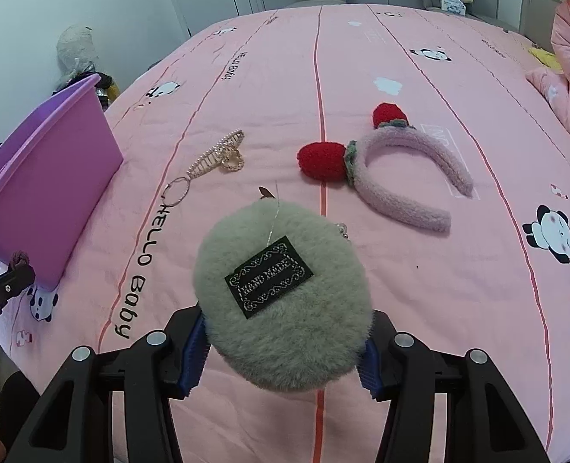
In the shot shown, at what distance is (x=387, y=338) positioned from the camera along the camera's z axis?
8.4cm

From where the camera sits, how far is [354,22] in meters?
0.771

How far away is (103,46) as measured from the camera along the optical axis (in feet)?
4.645

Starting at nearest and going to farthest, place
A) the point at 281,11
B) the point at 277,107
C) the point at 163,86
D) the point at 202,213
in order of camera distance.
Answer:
the point at 202,213 → the point at 277,107 → the point at 163,86 → the point at 281,11

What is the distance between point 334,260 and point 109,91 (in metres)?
1.974

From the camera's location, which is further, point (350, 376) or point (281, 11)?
point (281, 11)

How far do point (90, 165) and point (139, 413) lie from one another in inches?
17.77

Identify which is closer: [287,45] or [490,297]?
[490,297]

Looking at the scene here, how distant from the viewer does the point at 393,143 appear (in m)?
0.333

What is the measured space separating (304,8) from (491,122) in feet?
3.972

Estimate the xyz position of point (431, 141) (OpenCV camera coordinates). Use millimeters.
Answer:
(198, -120, 305)

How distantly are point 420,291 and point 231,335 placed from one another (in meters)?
0.203

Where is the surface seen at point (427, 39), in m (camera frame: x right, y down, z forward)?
(0.482, -0.640, 0.616)

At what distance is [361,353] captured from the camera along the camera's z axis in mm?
83

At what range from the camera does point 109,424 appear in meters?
0.054

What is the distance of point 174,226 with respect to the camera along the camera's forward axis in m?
0.326

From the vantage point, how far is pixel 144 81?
27.56 inches

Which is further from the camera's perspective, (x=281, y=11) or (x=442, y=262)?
(x=281, y=11)

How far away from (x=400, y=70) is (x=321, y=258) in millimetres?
601

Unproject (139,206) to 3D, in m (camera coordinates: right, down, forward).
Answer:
(-0.222, -0.037, 0.360)

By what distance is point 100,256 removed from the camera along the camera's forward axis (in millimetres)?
315

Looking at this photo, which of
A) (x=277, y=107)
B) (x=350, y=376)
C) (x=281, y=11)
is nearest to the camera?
(x=350, y=376)

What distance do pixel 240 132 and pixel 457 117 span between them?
38.5 centimetres
